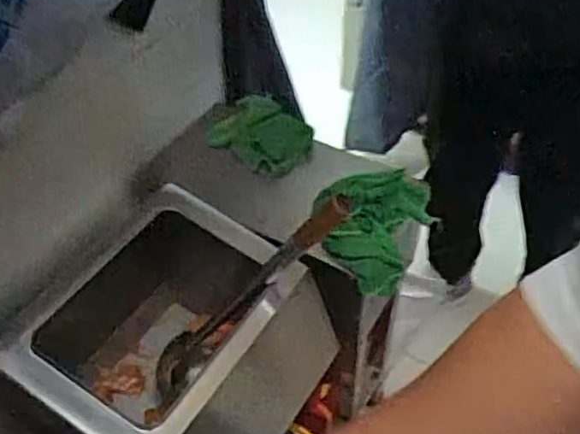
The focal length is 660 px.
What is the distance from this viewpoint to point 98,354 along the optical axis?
1.06 metres

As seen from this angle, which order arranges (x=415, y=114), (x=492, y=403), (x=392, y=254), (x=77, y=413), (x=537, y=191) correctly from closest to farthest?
1. (x=492, y=403)
2. (x=77, y=413)
3. (x=392, y=254)
4. (x=537, y=191)
5. (x=415, y=114)

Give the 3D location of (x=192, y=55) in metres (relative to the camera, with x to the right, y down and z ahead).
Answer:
(-0.161, -0.269, 1.104)

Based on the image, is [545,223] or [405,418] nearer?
[405,418]

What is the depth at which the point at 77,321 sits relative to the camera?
104.5 centimetres

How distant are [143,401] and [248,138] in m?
0.45

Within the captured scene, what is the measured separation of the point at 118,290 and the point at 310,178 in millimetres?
366

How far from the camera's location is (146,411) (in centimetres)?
104.1

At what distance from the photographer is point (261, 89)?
1.29m

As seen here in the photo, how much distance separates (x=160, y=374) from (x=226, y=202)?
325mm

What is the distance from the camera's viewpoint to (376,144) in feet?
6.82

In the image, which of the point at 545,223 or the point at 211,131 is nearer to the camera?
the point at 211,131

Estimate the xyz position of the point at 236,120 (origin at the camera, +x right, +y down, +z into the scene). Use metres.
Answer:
(-0.086, -0.155, 1.069)

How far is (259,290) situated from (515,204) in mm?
826

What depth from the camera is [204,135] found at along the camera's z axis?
3.554ft

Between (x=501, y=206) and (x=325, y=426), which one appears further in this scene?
(x=501, y=206)

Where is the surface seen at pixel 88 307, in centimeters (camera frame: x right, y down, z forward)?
(-31.2, 14.0, 103.1)

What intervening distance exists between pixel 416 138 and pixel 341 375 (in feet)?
3.24

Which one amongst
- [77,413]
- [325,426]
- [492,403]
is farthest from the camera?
[325,426]

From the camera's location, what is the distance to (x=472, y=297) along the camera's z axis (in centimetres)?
163.5

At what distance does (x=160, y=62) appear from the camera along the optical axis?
42.68 inches

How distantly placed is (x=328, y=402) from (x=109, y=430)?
2.013 feet

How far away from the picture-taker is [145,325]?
1112 mm
